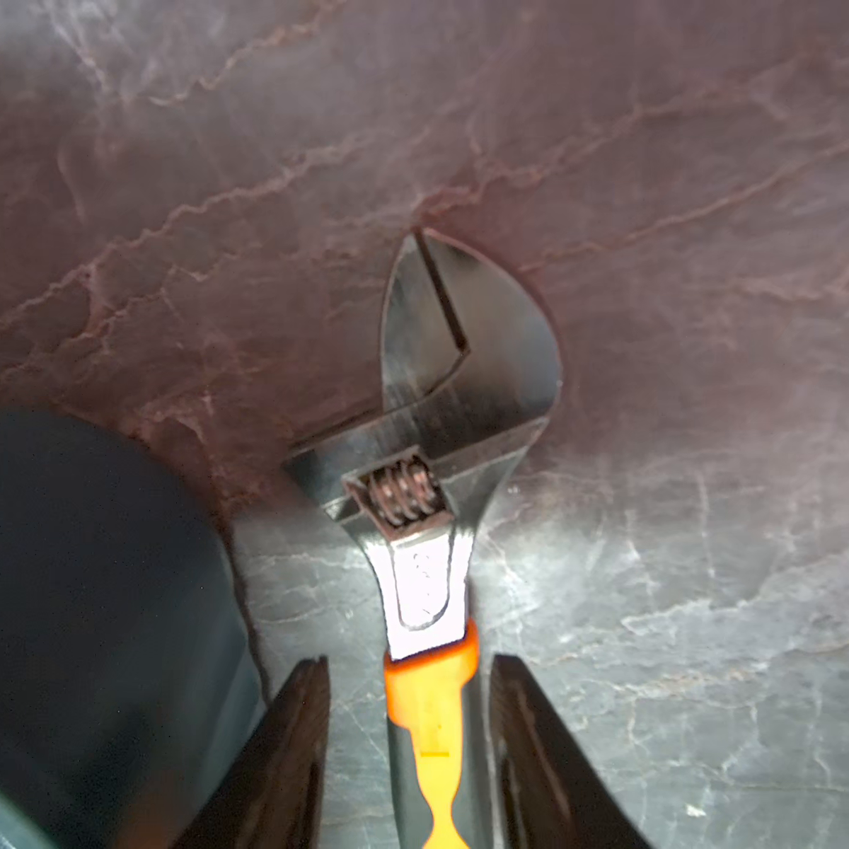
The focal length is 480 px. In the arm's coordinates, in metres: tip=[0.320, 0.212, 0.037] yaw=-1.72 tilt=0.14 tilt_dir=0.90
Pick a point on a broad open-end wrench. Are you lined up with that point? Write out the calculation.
Broad open-end wrench: at (408, 472)
Where the gripper would land: (414, 628)
Offset right in the image ~ -0.002 m
Offset up in the image ~ 0.038 m
Image right, in the arm's axes = (cos(yaw), sin(yaw)) = (cos(-1.72), sin(-1.72)) = (-0.149, -0.989)
Image up, in the arm's axes = (-sin(yaw), cos(yaw)) = (0.989, -0.149)
Move = offset right * image right + offset up * image up = -0.002 * (-0.149, -0.989) + 0.038 * (0.989, -0.149) = (0.038, -0.004) m
Target = tip + move = (0.320, 0.212) + (0.038, -0.004) = (0.358, 0.208) m
Distance to move = sqrt(0.038**2 + (-0.004)**2) = 0.038 m
Lined up (within 0.02 m)? 0.038 >= 0.02, so no
